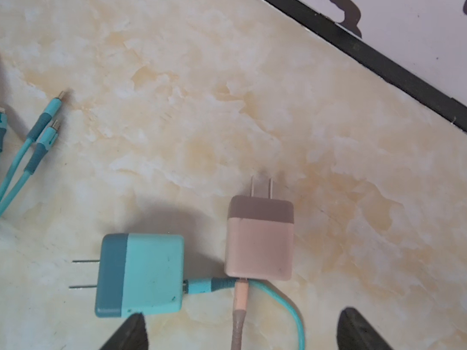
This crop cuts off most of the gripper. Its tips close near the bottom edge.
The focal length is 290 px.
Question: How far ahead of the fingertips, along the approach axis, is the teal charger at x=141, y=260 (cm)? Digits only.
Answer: 6.1

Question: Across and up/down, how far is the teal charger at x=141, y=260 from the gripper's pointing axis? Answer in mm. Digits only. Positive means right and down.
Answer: [-56, 33]

